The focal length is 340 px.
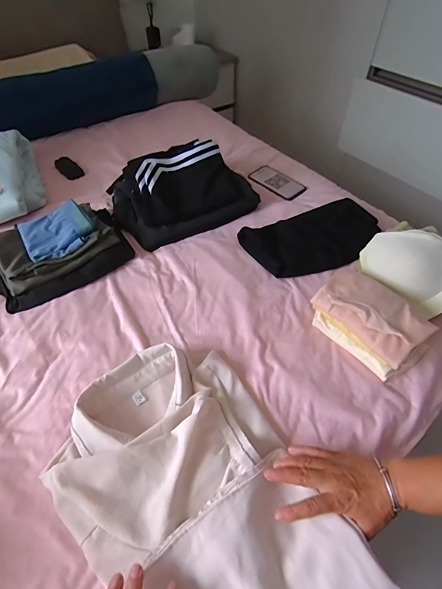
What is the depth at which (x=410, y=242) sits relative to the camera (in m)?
0.642

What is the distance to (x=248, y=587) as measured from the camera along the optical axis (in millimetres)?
383

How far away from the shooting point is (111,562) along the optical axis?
41.2 centimetres

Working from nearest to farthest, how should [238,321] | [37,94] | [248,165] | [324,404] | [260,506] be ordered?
[260,506], [324,404], [238,321], [248,165], [37,94]

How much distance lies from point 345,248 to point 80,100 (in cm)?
108.2

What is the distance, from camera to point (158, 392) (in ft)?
1.828

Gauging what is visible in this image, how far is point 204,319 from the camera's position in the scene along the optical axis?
0.660 meters

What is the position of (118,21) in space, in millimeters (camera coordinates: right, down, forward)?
(-486, -1300, 1622)

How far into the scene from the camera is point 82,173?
3.331 feet

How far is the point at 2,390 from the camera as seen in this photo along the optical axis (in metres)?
0.550

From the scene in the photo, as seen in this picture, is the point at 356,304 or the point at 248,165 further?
the point at 248,165

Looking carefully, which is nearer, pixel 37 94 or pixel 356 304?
pixel 356 304

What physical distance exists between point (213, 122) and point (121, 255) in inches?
28.03

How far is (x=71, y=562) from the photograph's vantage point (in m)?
0.418

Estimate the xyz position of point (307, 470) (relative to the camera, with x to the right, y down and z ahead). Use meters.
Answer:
(0.110, 0.224, 0.432)

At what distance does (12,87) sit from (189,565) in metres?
1.387

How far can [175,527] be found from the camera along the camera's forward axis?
16.73 inches

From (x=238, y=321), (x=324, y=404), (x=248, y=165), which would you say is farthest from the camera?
(x=248, y=165)

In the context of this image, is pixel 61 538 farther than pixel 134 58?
No

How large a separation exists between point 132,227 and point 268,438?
55.5cm

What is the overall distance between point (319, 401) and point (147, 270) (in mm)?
438

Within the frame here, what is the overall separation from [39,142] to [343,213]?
103.9 cm

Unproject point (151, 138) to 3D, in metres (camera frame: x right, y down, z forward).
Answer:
(-0.234, -0.524, 1.139)
